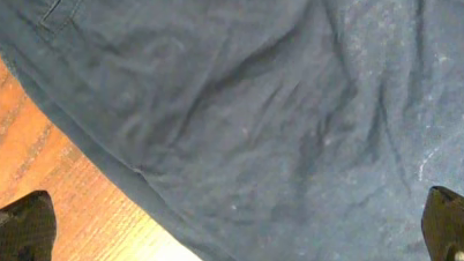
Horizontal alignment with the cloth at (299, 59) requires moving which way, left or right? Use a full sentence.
To line up with the cloth at (299, 59), the gripper must shift right.
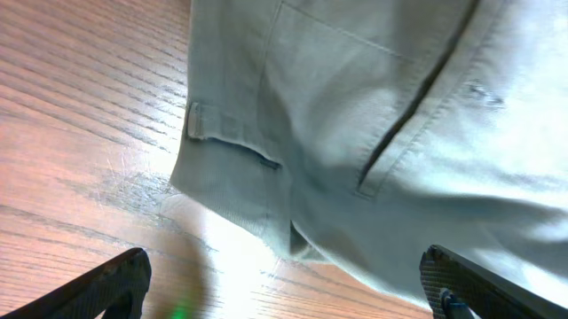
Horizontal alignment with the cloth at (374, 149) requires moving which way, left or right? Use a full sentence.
To line up with the cloth at (374, 149), the gripper must shift right.
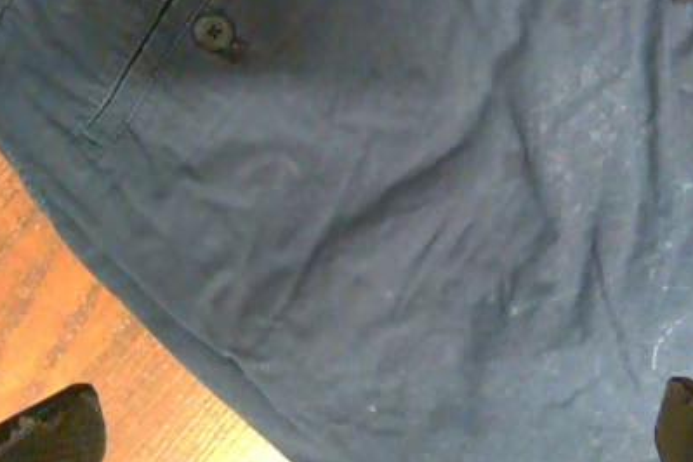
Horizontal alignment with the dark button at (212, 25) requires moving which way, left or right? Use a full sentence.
To line up with the dark button at (212, 25), the gripper must shift left.
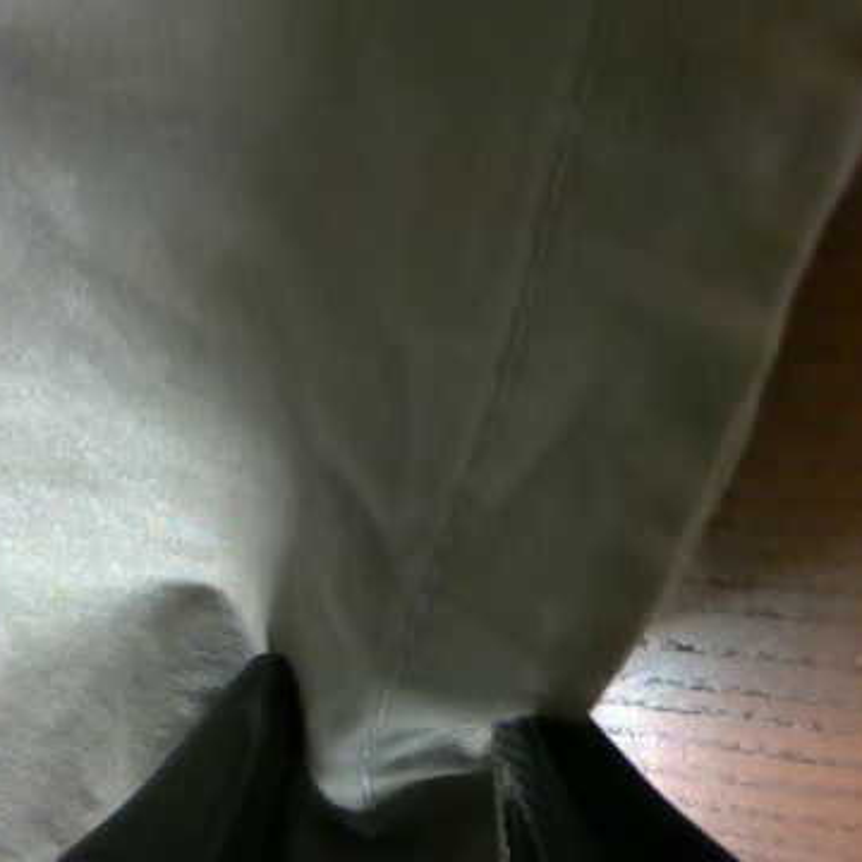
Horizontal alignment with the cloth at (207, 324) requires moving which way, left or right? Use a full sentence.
To line up with the cloth at (207, 324), the gripper must shift left.
